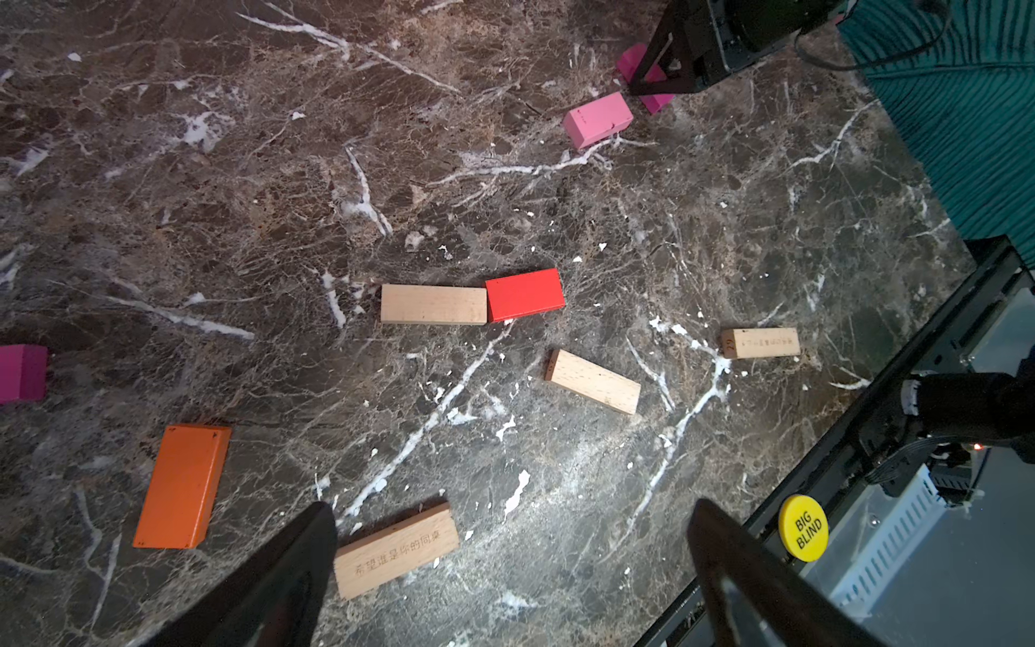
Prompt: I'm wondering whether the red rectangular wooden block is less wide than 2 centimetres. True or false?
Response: False.

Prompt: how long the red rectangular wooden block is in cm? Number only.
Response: 6.2

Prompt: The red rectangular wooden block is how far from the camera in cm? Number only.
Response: 28.0

